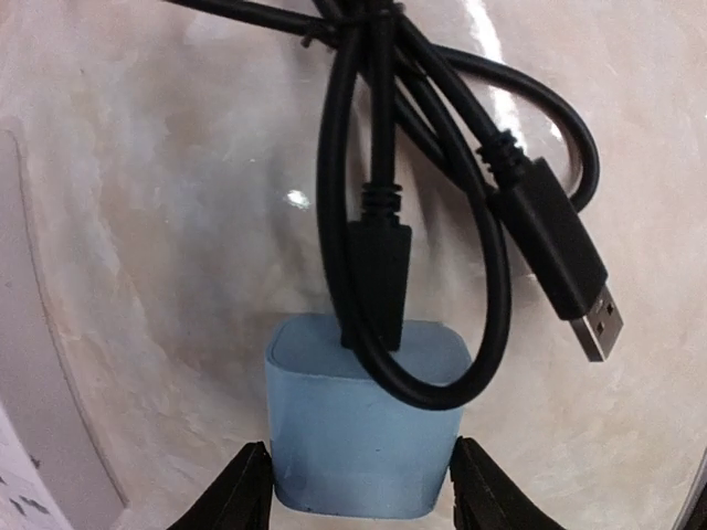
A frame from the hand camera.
Of the two, the spot at (x=183, y=393) and the spot at (x=430, y=55), which one is farther back? Answer: The spot at (x=183, y=393)
Say the depth of the spot at (x=392, y=497). Answer: 7.6 cm
Say the depth of the spot at (x=152, y=123). Answer: 8.1 cm
Give the depth of the spot at (x=495, y=360) relative to the camera. Answer: 6.8 cm
The spot at (x=91, y=292) — depth? Answer: 9.5 cm
